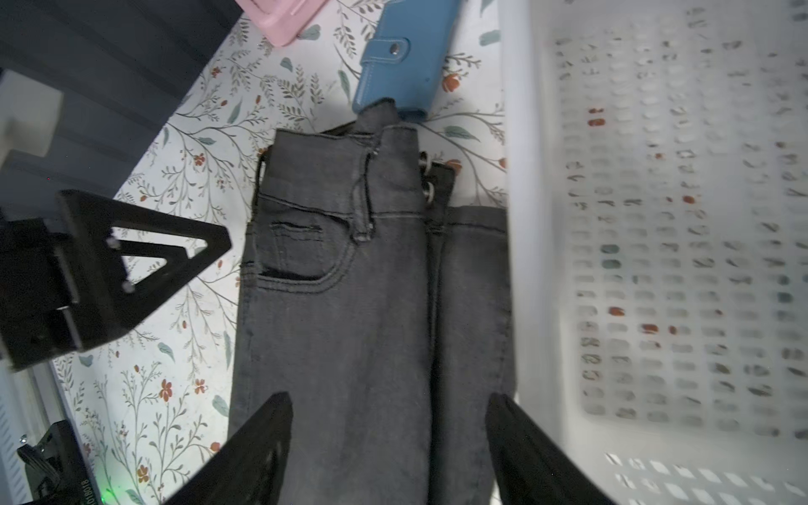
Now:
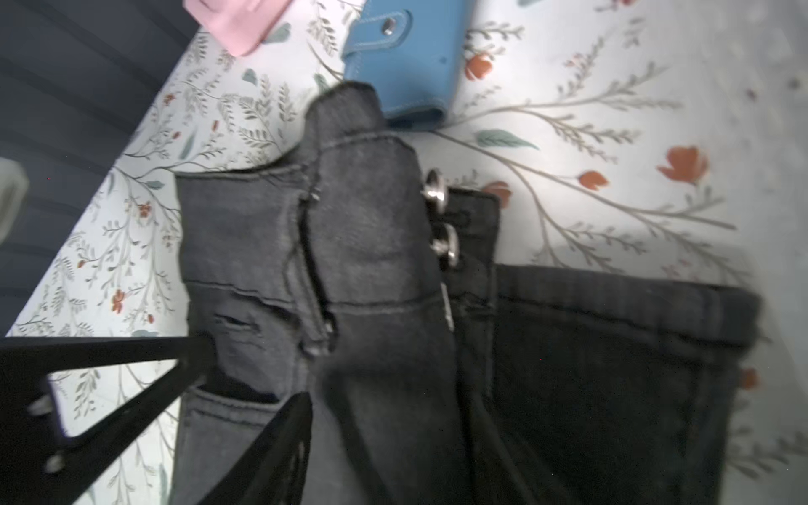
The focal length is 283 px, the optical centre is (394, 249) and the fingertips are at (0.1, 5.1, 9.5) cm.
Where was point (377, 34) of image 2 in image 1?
[386, 52]
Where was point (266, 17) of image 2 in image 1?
[302, 19]
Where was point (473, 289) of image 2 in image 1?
[434, 219]
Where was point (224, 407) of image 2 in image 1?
[283, 284]
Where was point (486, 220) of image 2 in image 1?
[446, 182]
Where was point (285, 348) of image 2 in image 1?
[340, 238]
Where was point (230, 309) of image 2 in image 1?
[298, 219]
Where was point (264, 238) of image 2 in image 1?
[337, 173]
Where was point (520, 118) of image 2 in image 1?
[472, 120]
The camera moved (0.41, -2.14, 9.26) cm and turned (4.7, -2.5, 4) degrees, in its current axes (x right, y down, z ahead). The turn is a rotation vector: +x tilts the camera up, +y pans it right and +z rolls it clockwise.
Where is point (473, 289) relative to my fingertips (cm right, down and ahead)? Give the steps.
Match in image 1: (434, 219)
Lens distortion: small, but non-square pixels can throw off triangulation
Depth by eye: about 11.0 cm
Right of the camera = (x - centre x) * depth / focal length = (473 - 394) * 11.0 / 283 = 3.1 cm
Down from the camera = (y - centre y) * depth / focal length = (289 - 249) * 11.0 / 283 = 1.6 cm
Offset = (right, down, depth) - fingertips = (3.1, 1.6, 11.0) - (0.1, 5.1, 9.5) = (3.0, -3.5, 1.5) cm
Between the fingers? no
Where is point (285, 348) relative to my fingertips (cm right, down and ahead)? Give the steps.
Match in image 1: (340, 238)
Lens distortion: small, but non-square pixels can throw off triangulation
Depth by eye: about 12.4 cm
Right of the camera: about -4.7 cm
Down from the camera: about 4.0 cm
Offset = (right, down, depth) - fingertips = (-4.7, 4.0, 12.4) - (0.1, 5.1, 9.5) = (-4.8, -1.1, 2.9) cm
Between the fingers? no
